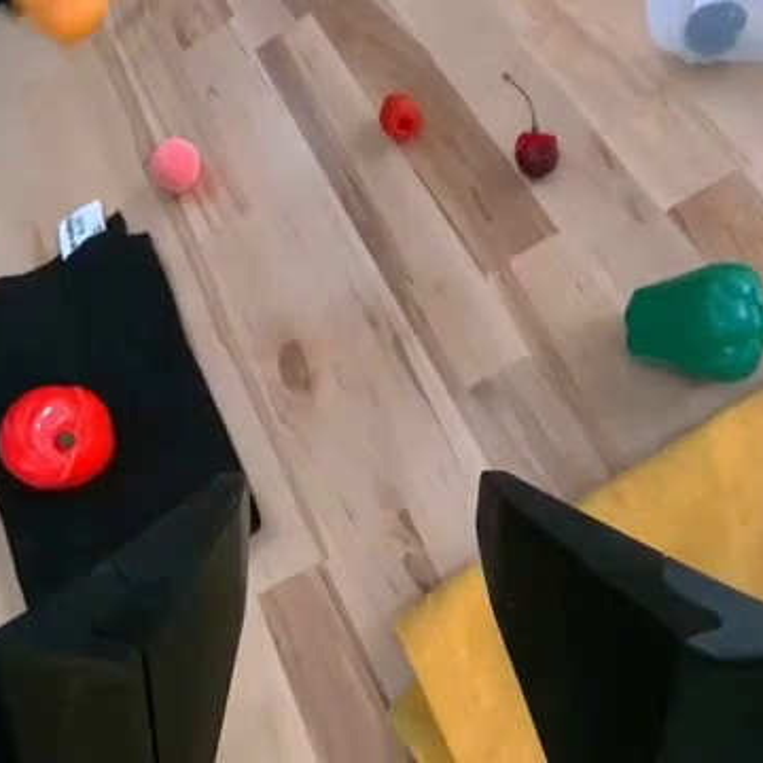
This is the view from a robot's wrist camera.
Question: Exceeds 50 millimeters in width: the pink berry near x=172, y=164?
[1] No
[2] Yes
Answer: 1

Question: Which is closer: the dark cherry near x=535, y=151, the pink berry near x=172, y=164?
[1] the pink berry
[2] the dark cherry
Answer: 2

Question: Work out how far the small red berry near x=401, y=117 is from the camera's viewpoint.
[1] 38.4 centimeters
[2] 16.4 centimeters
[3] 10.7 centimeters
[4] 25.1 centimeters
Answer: 1

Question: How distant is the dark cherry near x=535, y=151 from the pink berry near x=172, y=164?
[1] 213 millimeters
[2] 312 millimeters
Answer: 1

